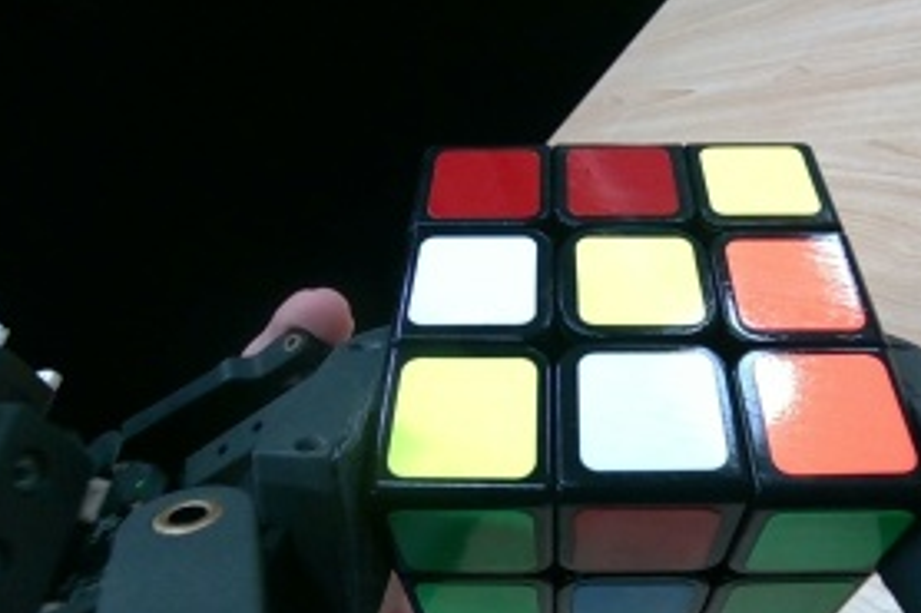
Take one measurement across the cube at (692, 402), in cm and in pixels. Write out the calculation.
True span ~ 5.7 cm
Opposite edges: (387, 409), (904, 398)
Span in the image = sqrt((904 - 387)**2 + (409 - 398)**2) = 517 px
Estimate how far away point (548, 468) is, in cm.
7.3
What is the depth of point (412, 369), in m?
0.081
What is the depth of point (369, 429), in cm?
7.7
